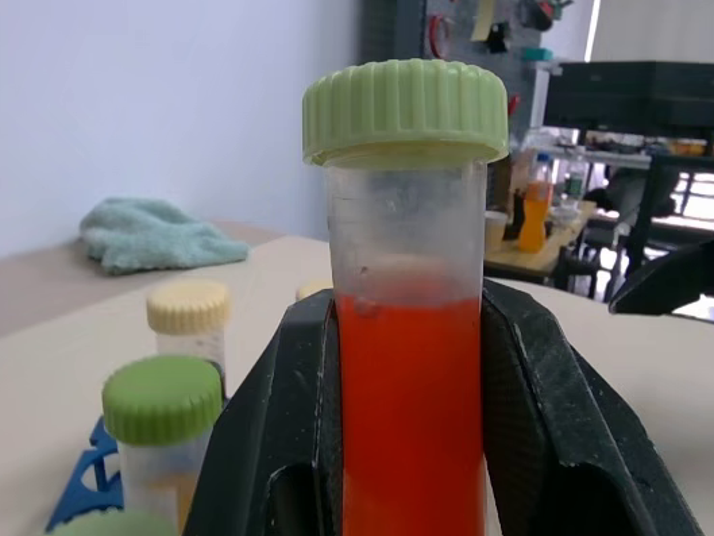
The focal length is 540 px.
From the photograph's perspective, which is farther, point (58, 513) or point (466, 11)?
point (466, 11)

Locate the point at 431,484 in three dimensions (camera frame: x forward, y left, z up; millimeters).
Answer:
(82, -11, -33)

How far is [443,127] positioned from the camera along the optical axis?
7.3cm

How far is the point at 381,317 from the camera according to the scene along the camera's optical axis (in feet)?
0.27

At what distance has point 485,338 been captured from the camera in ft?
0.28

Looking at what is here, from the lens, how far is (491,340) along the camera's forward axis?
0.265 feet

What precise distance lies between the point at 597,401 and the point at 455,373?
2.2 cm

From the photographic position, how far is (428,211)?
3.10 inches

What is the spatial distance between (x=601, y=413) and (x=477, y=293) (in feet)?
0.09

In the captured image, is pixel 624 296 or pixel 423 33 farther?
pixel 423 33

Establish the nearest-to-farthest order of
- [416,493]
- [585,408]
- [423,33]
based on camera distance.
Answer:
[585,408] → [416,493] → [423,33]

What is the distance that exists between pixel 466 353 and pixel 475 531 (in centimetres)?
3.1

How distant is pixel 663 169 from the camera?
4.326 ft

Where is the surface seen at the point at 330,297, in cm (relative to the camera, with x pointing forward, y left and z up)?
(9.1, 0.5, -0.5)

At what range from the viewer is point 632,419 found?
63 mm

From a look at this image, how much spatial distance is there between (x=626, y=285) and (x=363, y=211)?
215 millimetres

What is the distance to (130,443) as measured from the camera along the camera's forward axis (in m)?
0.16

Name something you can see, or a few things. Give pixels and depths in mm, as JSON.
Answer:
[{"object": "pale green screw cap", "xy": [405, 112], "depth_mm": 73}]
